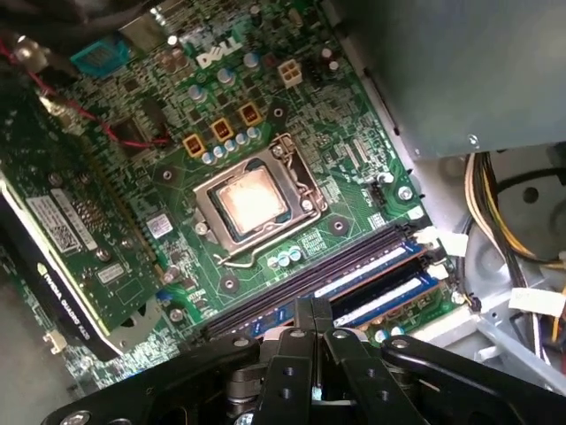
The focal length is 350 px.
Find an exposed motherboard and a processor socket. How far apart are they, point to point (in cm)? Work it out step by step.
Exposed motherboard: at (234, 185), depth ≈ 20.2 cm
Processor socket: at (266, 197), depth ≈ 20.3 cm
Offset across the image ≈ 2.0 cm
Depth offset = 20.3 - 20.2 = 0.1 cm
Straight-line distance = √(offset across the image² + depth offset²) = √(2.0² + 0.1²) = 2.0 cm
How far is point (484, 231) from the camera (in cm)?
21.5
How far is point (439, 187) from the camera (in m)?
0.214
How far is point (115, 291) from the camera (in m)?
0.160
